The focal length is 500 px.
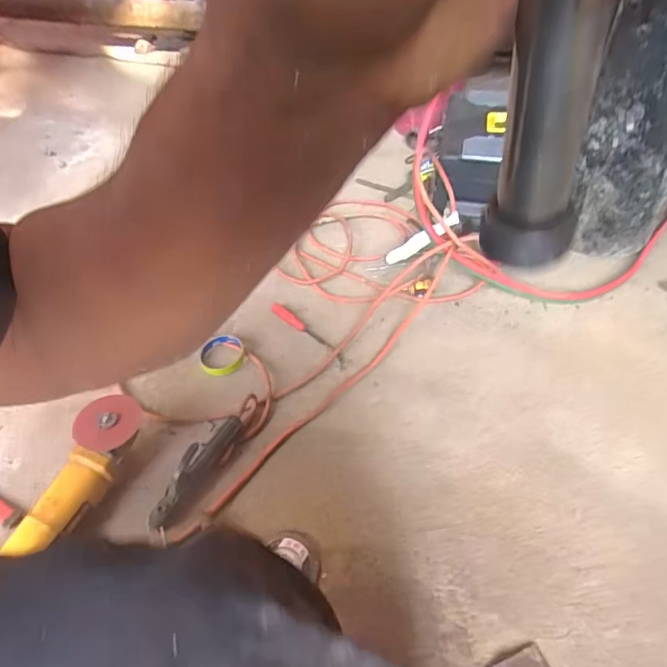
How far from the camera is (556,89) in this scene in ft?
0.412

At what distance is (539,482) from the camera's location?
0.757 m

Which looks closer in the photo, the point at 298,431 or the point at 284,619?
the point at 284,619

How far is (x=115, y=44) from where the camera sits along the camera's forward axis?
84.46 inches

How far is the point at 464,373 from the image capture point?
0.926 m

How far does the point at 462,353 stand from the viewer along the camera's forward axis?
959 mm

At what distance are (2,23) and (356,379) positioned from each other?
7.822 feet

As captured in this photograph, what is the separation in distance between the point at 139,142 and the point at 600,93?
107.5cm

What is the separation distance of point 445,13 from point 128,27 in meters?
2.364

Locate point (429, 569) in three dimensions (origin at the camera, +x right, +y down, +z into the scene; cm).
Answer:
(12.5, 31.0, 66.5)

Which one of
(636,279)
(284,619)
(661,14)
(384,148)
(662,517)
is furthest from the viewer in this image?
(384,148)

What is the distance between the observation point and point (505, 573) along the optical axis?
66.3cm

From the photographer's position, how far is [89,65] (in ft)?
7.335

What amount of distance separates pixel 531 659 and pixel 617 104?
0.968 meters

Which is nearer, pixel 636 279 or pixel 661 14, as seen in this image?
pixel 661 14

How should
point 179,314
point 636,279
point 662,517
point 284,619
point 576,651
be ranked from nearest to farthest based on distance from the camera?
1. point 284,619
2. point 179,314
3. point 576,651
4. point 662,517
5. point 636,279

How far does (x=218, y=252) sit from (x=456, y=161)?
3.503 feet

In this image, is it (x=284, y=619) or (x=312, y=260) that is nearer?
(x=284, y=619)

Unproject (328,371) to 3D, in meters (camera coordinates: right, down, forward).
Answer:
(-0.009, 0.071, 0.927)

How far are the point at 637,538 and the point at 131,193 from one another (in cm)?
77.2

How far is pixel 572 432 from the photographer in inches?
32.16

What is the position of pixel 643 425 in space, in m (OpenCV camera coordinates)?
(0.498, 0.148, 0.827)

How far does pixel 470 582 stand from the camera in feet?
2.149
